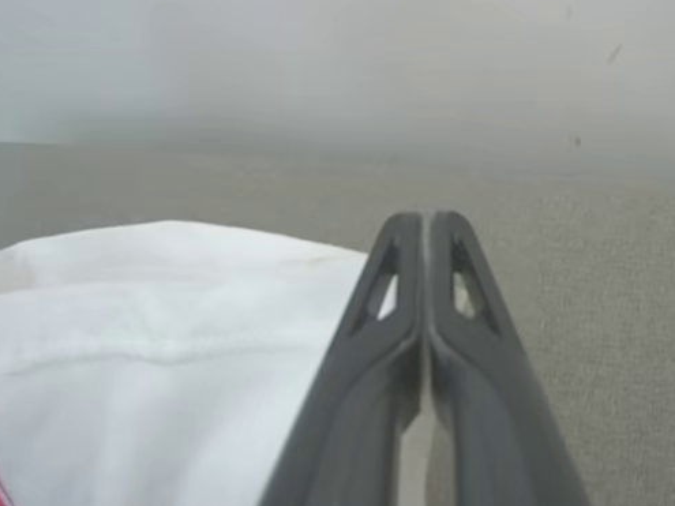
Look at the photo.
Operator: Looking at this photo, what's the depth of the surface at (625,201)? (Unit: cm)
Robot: 38.8 centimeters
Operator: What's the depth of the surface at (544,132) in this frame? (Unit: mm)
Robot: 512 millimeters
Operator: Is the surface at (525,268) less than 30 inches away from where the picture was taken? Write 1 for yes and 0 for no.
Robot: 1
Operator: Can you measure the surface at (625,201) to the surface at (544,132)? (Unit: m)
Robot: 0.141 meters
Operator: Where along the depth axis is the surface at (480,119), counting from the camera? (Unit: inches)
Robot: 20.9 inches
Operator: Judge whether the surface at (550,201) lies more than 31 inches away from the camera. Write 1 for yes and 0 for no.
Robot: 0
